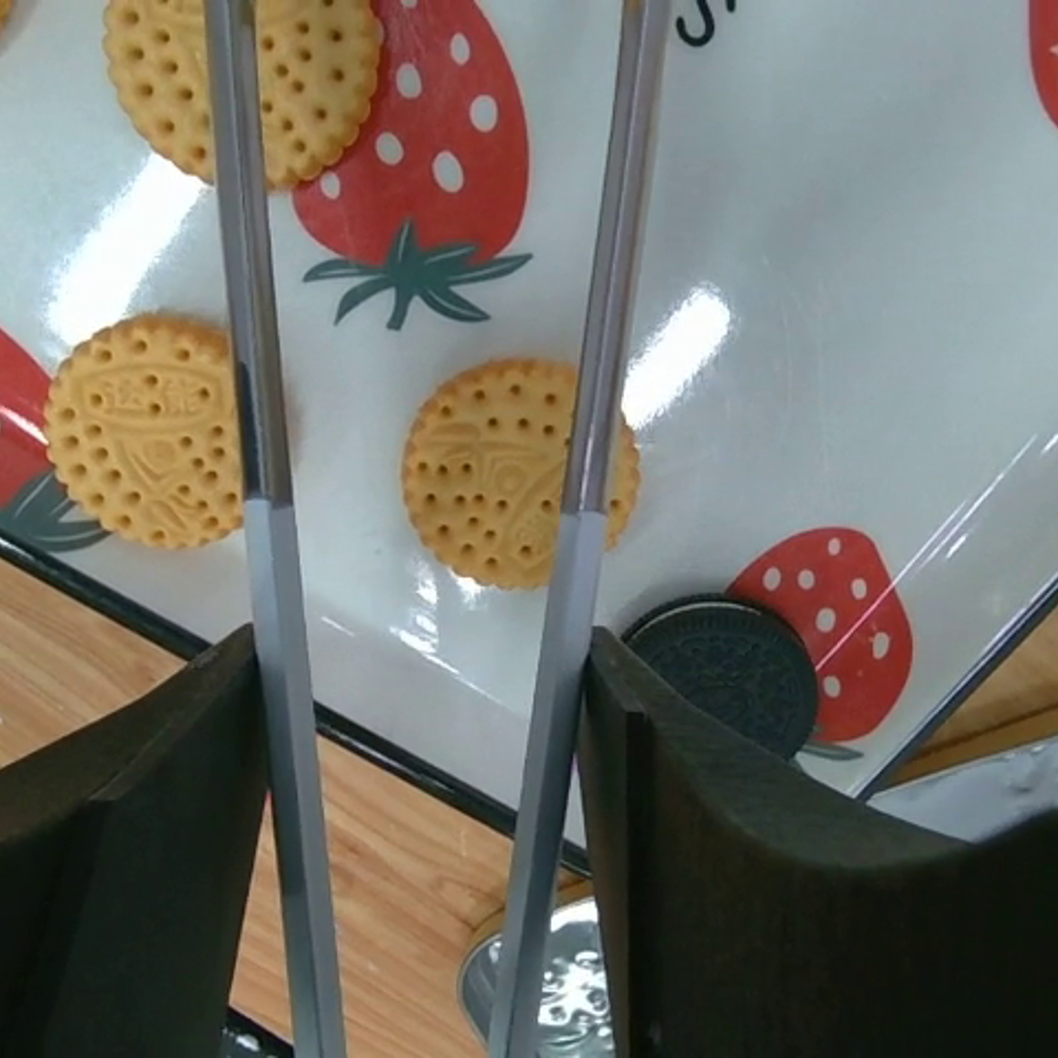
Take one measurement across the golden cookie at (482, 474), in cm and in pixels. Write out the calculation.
Real size ≈ 4.5 cm
Opposite edges: (468, 576), (499, 360)
Size in pixels = √((499 − 468)² + (576 − 360)²) = 218 px
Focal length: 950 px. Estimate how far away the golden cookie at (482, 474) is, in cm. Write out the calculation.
Depth = focal length × real size ÷ size in pixels = 950 × 4.5 ÷ 218 = 19.6 cm
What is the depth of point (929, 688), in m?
0.21
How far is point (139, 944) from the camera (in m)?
0.08
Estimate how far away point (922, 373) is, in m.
0.19
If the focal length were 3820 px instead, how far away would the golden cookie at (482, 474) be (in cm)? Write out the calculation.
Depth = focal length × real size ÷ size in pixels = 3820 × 4.5 ÷ 218 = 78.9 cm
